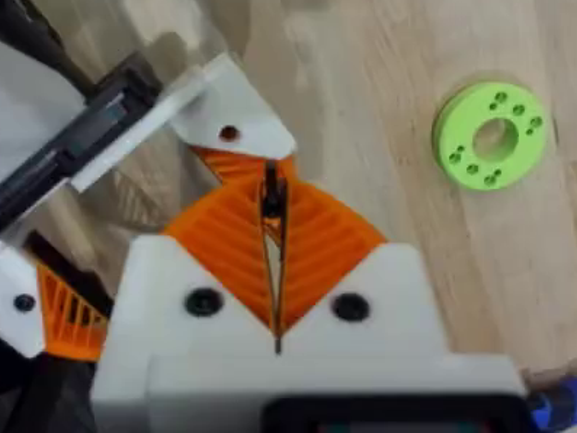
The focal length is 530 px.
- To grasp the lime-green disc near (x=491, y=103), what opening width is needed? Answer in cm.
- Something like 8.7 cm.
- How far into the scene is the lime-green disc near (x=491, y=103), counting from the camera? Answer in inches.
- Depth: 16.3 in.
